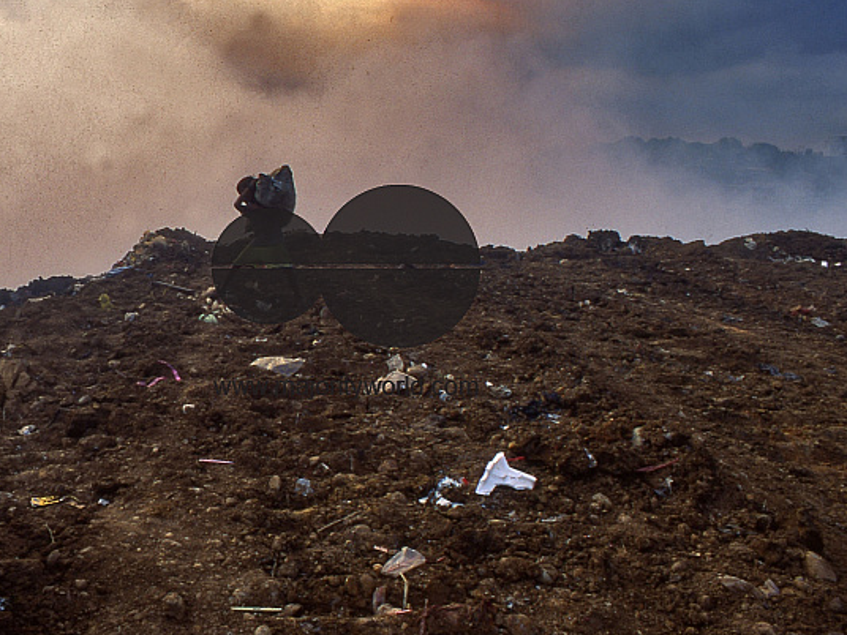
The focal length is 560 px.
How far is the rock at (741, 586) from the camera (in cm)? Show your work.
Opposite edges: (719, 581), (761, 593)
Physical size ~ 20.8 cm
Apparent size = sqrt((761 - 719)**2 + (593 - 581)**2) = 44 px
Distance from the camera = focal length * physical size / apparent size = 560 * 20.8 / 44 = 264.7 cm
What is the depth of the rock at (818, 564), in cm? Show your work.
Opposite edges: (804, 560), (836, 578)
Physical size ~ 18.6 cm
Apparent size = sqrt((836 - 804)**2 + (578 - 560)**2) = 37 px
Distance from the camera = focal length * physical size / apparent size = 560 * 18.6 / 37 = 281.5 cm
